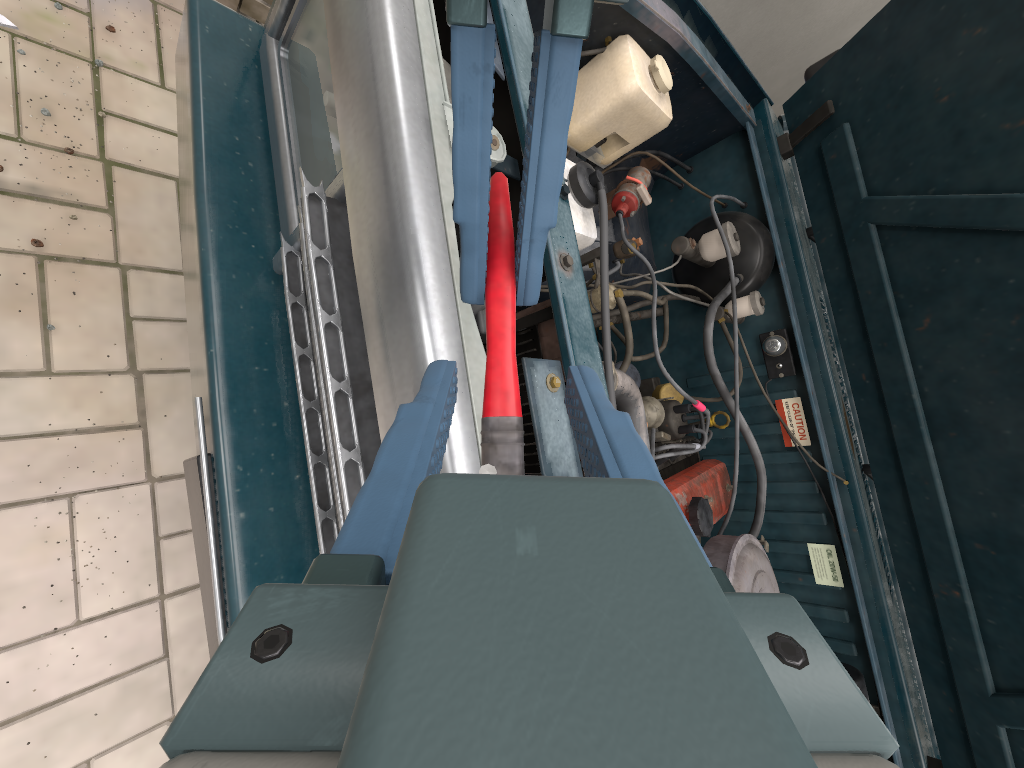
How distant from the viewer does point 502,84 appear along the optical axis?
0.424 metres

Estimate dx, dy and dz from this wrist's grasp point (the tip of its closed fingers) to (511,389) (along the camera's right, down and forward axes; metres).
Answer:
(0.000, 0.003, 0.005)

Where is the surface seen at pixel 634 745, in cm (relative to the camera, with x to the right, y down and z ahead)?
(0.8, 2.3, 2.6)

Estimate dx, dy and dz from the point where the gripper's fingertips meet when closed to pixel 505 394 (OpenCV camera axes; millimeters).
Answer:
(-3, 6, 4)

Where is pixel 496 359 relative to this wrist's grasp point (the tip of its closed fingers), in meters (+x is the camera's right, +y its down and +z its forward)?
(-0.007, -0.009, 0.008)

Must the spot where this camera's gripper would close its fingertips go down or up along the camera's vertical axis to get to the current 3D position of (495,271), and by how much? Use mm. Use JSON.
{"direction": "up", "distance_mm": 51}

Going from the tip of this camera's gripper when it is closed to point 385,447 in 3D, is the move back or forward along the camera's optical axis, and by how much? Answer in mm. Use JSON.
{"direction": "back", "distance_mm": 61}

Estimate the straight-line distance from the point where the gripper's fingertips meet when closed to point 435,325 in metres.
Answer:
0.144

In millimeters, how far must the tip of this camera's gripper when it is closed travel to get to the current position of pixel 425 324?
145

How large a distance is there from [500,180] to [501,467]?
13.9 cm

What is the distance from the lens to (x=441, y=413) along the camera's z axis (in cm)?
12.6

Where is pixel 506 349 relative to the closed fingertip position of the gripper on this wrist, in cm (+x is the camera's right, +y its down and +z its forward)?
(-0.2, -1.4, 0.9)

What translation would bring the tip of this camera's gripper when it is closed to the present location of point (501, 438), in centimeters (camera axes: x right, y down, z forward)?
(-0.4, 2.4, 0.0)

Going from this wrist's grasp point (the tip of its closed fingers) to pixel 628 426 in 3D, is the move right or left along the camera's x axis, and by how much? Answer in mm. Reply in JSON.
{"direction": "right", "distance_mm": 36}

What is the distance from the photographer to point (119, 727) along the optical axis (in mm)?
728

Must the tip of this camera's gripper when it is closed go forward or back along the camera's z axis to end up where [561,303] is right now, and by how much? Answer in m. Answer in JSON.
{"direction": "forward", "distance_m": 0.193}

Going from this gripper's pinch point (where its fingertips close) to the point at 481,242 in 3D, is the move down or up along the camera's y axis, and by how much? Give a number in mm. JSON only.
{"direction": "up", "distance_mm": 59}

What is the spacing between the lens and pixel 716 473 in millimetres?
821
